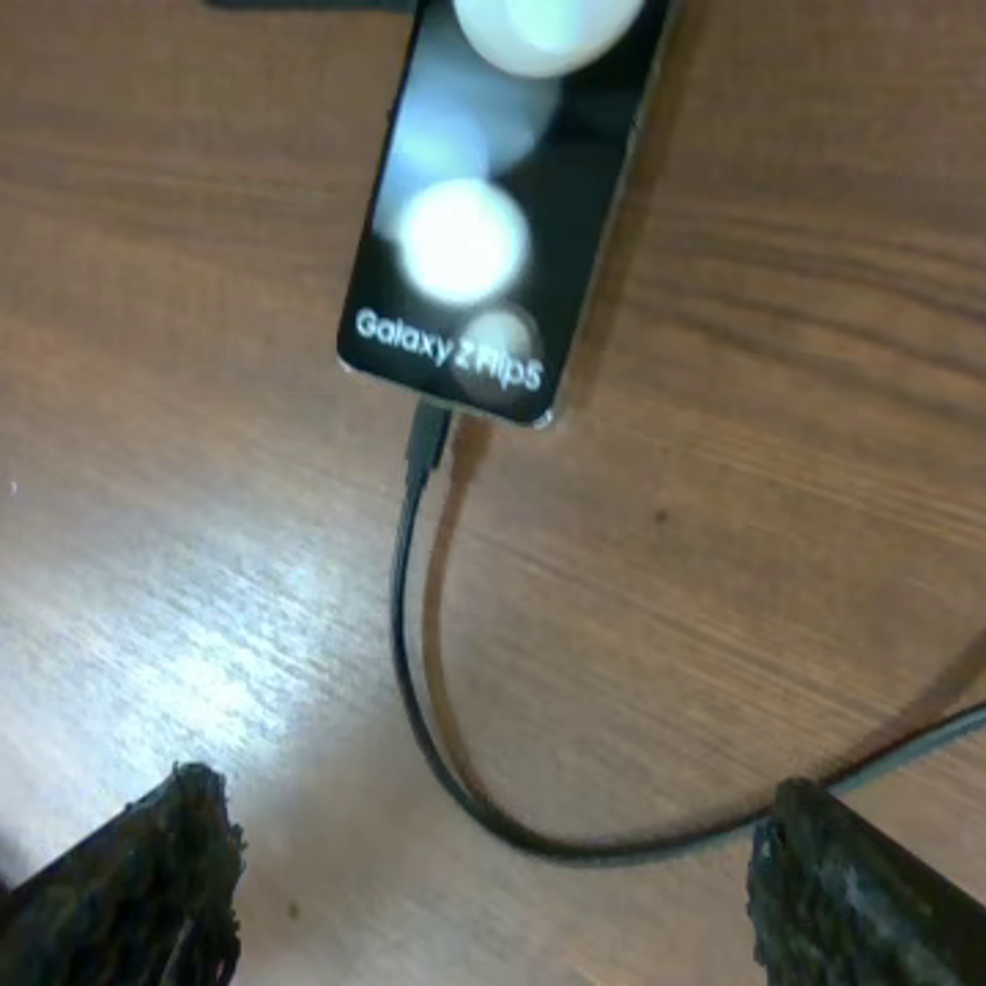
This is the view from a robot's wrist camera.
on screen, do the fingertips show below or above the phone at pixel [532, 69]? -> Below
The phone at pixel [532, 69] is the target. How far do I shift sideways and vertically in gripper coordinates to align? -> 6 mm right, 75 mm up
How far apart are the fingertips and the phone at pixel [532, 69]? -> About 213 mm
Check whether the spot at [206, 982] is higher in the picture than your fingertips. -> No
